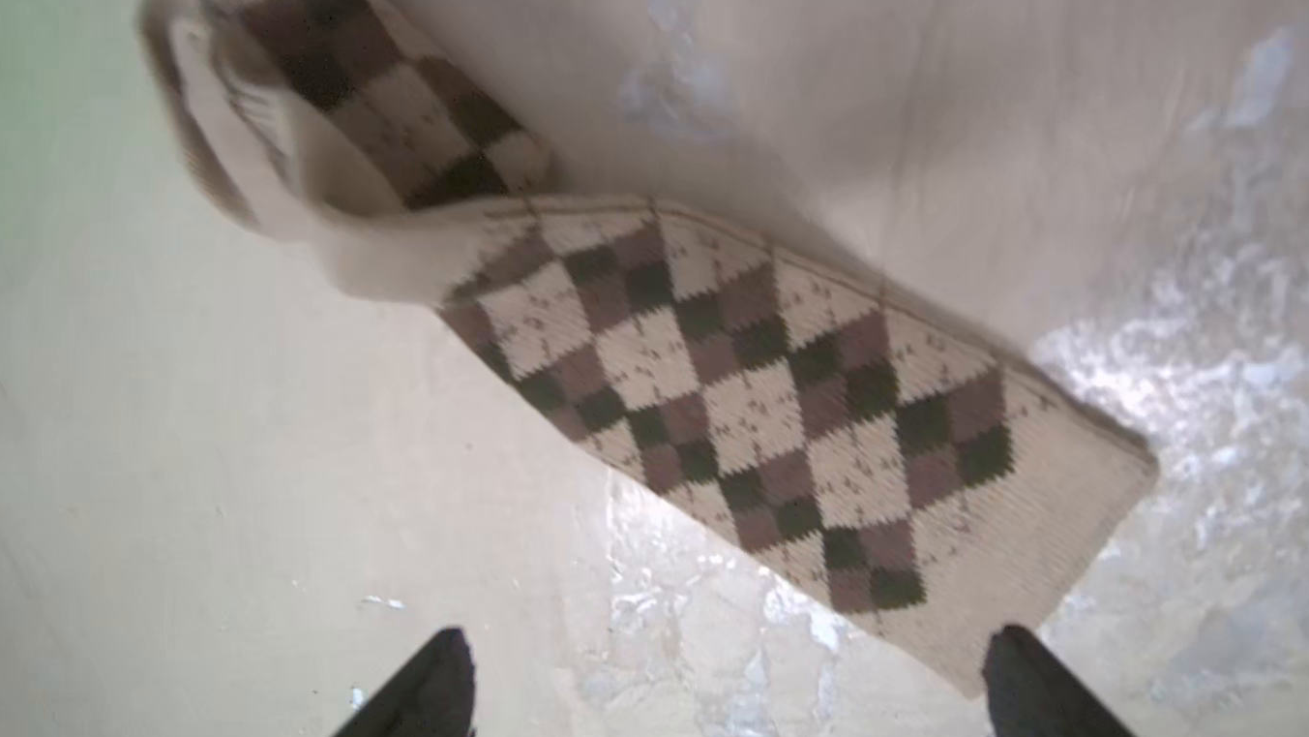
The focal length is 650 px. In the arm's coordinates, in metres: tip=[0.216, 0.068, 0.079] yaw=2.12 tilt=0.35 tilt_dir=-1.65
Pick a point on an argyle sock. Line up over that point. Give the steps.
Argyle sock: at (734, 391)
Spot straight below the gripper: (816, 447)
Gap right in the picture ≈ -0.020 m
Gap up in the picture ≈ 0.013 m
Picture right, in the arm's axes = (cos(yaw), sin(yaw)) = (cos(2.12), sin(2.12)) = (-0.522, 0.853)
Picture up, in the arm's axes = (-sin(yaw), cos(yaw)) = (-0.853, -0.522)
Move = gap right · picture right + gap up · picture up = -0.020 · (-0.522, 0.853) + 0.013 · (-0.853, -0.522) = (-0.001, -0.024) m
Goal = tip + move = (0.216, 0.068) + (-0.001, -0.024) = (0.215, 0.044) m
Distance to move = √((-0.001)² + (-0.024)²) = 0.024 m
Lined up before moving (within 0.02 m)? 0.024 ≥ 0.02, so no
